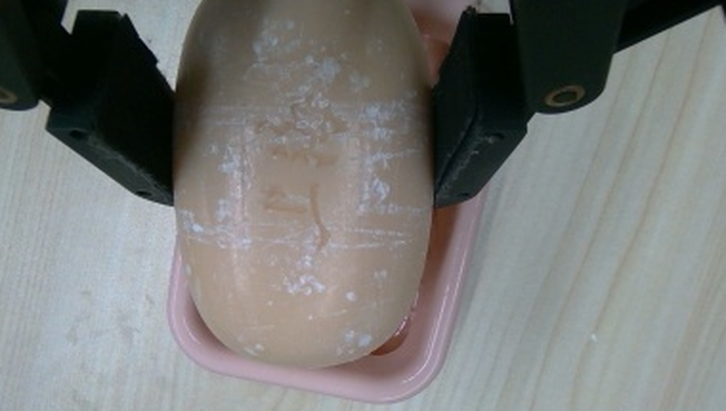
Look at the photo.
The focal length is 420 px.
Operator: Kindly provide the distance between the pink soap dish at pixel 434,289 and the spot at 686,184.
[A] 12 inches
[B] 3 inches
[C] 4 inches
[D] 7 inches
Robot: C
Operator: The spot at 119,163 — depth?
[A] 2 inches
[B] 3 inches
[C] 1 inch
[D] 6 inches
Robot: B
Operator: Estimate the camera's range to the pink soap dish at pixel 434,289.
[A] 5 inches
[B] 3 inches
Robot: A
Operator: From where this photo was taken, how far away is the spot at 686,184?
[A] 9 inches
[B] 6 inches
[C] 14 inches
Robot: B
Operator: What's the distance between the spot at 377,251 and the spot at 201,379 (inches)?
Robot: 5 inches.
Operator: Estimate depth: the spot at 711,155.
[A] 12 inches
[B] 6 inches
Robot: B
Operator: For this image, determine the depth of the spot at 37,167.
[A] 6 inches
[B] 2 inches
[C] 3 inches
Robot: A
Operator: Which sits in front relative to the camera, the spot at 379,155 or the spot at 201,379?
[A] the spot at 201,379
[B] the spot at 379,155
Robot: B
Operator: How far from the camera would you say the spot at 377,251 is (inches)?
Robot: 3 inches.
